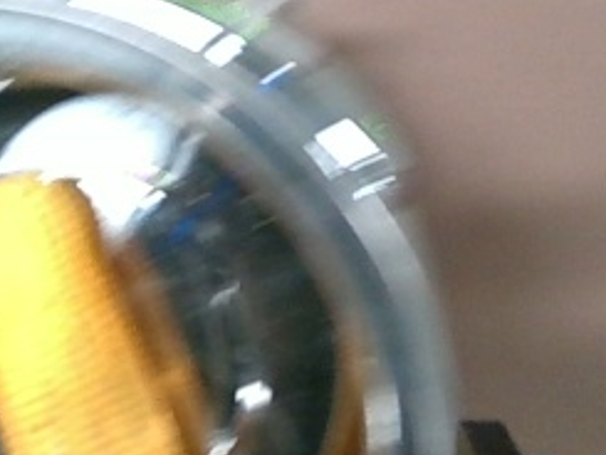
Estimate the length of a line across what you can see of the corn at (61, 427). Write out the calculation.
Actual span ≈ 4.3 cm
Edges: (0, 449), (159, 393)
Span in the image = √((159 - 0)² + (449 - 393)²) = 169 px
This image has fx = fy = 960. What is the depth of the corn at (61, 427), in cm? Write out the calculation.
Distance = focal length × actual span / span in the image = 960 × 4.3 / 169 = 24.4 cm
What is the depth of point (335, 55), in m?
0.354
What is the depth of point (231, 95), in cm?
21.9
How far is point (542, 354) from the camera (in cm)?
35.0
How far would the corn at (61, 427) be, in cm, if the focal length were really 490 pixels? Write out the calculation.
Distance = focal length × actual span / span in the image = 490 × 4.3 / 169 = 12.5 cm
